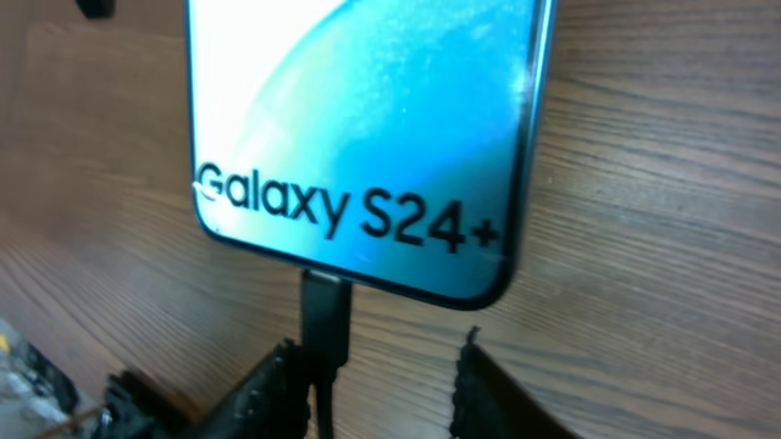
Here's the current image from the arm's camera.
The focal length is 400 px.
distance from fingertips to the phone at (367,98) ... 6.2 cm
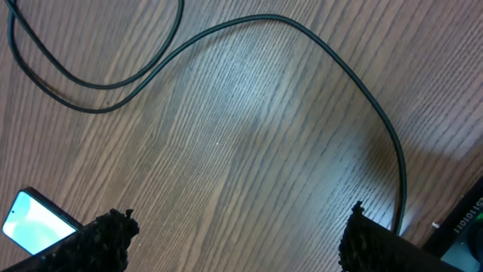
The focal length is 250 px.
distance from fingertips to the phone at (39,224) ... 33.0 cm
